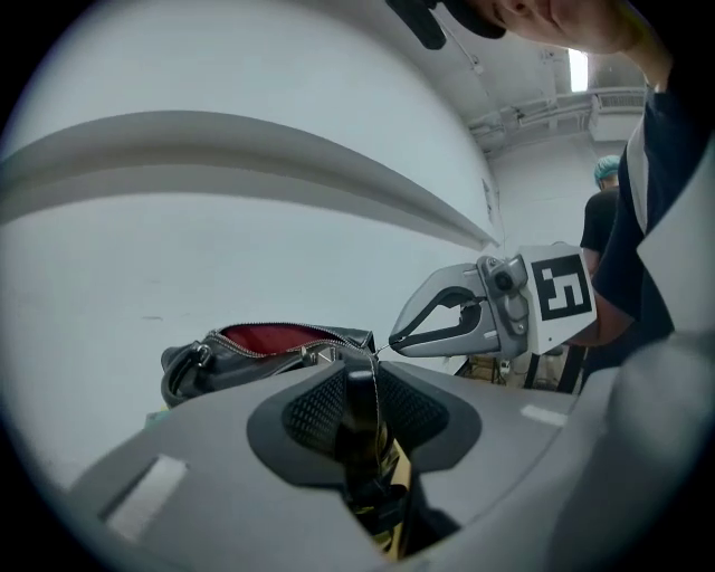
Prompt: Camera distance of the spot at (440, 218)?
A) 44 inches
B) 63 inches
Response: A

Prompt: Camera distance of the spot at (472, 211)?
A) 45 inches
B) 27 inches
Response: A

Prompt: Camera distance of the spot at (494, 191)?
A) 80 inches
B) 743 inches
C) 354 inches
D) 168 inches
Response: A

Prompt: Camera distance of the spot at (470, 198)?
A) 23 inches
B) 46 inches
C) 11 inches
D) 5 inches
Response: B

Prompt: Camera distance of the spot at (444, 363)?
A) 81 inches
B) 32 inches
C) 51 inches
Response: C

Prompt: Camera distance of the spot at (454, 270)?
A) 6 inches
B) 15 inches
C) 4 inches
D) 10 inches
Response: A

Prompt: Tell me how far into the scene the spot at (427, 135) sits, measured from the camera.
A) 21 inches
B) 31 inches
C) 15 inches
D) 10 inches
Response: B

